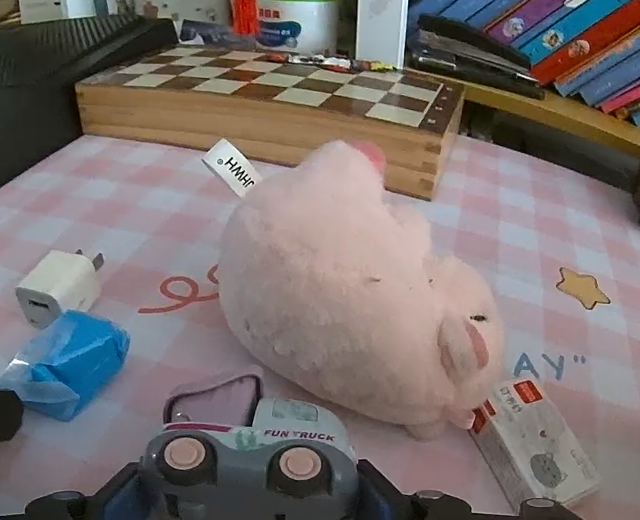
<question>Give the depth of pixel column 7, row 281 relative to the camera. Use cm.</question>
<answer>About 23.3 centimeters</answer>
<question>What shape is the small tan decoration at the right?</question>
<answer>a five-pointed star</answer>
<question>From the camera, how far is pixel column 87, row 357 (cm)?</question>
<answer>About 16.9 centimeters</answer>
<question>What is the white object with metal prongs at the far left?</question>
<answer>charger</answer>
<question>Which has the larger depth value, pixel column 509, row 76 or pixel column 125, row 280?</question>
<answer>Pixel column 509, row 76</answer>
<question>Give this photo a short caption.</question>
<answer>Pink plush toy on a checked tablecloth</answer>
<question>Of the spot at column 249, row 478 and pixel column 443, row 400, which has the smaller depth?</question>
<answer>The spot at column 249, row 478</answer>
